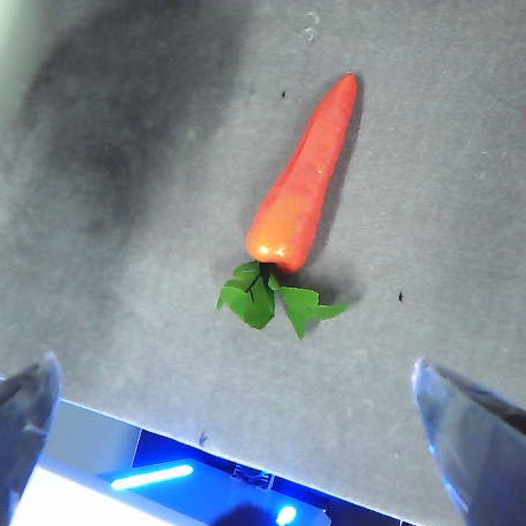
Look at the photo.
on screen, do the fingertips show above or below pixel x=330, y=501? above
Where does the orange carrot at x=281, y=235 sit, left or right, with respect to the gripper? right
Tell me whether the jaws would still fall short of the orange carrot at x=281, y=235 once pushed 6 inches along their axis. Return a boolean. true
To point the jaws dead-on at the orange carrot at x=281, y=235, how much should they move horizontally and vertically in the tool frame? right by 1.0 inches; down by 0.9 inches
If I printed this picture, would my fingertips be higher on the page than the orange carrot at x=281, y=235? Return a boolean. false
